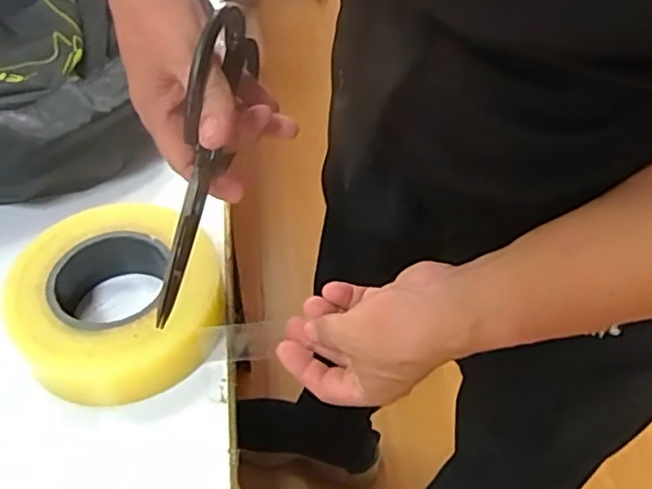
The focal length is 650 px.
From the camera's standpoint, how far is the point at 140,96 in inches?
13.85

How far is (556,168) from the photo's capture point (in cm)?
33.6

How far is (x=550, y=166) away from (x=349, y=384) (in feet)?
0.58

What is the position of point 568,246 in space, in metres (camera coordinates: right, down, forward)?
(0.118, 0.001, 0.319)

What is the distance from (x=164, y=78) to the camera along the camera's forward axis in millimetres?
347

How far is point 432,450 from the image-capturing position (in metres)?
1.07

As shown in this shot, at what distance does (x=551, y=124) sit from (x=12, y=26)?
2.099ft

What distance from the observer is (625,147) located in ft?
0.98

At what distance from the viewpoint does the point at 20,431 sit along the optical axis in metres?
0.96

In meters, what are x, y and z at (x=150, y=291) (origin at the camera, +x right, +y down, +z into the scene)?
(-0.135, 0.035, 0.493)

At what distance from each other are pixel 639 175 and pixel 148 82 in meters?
0.25

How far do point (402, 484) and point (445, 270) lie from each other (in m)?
0.79

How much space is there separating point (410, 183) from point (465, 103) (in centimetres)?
10.1

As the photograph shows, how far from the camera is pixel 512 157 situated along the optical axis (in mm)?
346

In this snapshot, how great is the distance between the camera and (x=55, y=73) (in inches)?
24.68

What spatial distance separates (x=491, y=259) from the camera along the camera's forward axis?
34.9 centimetres

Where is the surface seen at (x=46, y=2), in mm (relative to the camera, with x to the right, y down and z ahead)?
(-320, -277, 723)
